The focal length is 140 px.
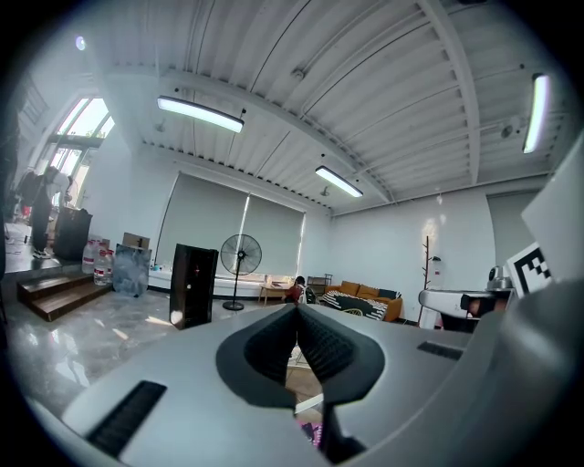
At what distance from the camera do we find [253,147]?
2.164 metres

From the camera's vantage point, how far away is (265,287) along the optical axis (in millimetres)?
2668

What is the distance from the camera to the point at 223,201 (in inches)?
117.17

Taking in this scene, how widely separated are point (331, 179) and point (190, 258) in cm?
236.0

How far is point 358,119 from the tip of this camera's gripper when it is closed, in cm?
212.4

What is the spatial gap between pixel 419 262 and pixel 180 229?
5.032 meters

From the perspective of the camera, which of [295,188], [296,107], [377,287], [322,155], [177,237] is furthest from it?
[295,188]

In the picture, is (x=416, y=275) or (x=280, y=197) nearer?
(x=416, y=275)

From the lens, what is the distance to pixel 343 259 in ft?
12.475

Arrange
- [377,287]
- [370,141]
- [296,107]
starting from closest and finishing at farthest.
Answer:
[296,107], [370,141], [377,287]

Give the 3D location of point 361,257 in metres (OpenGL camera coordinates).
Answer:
(1.773, -0.607, -3.367)

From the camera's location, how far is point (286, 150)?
2.184 m

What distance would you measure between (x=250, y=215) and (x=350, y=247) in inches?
111.71

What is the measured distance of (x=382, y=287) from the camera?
271.7 cm

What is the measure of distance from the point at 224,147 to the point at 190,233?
74.99 inches

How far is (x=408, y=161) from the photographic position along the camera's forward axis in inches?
69.36

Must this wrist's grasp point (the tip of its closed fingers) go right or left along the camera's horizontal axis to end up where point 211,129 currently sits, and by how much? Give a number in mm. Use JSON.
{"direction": "left", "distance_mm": 1380}

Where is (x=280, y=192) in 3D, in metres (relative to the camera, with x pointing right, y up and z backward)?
(-0.346, 1.079, -3.464)

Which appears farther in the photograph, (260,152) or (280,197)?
(280,197)

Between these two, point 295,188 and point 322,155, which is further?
point 295,188

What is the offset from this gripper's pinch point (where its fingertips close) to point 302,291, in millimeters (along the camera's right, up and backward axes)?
(131, -879, -2043)

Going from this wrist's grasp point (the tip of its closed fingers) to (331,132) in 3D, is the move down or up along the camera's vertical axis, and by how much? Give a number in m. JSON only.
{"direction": "up", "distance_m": 1.509}

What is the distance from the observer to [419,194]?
7.403 feet

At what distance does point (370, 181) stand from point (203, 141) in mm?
3234

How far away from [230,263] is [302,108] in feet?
8.861

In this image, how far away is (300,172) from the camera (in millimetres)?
2765

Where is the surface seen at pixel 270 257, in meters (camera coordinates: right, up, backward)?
(-0.602, -0.597, -3.479)
